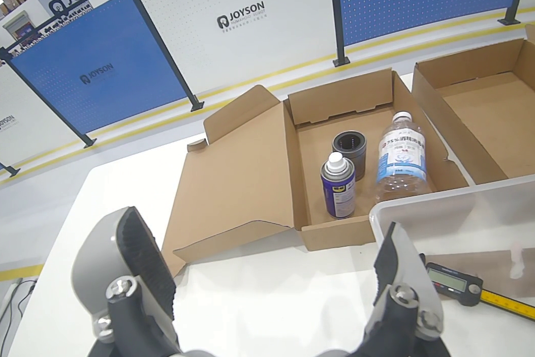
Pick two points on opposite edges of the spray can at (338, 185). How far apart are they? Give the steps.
Actual size ~ 4.1 cm
Opposite edges: (323, 185), (354, 185)
Size in pixels = 354 - 323 = 31 px
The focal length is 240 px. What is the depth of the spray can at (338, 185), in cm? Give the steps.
Depth = focal length * actual size / size in pixels = 240 * 4.1 / 31 = 31.7 cm
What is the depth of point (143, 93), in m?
2.50
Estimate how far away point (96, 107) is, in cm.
260.5
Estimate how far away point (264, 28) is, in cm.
204.6
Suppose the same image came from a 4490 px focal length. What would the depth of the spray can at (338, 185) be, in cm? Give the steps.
Depth = focal length * actual size / size in pixels = 4490 * 4.1 / 31 = 593.8 cm
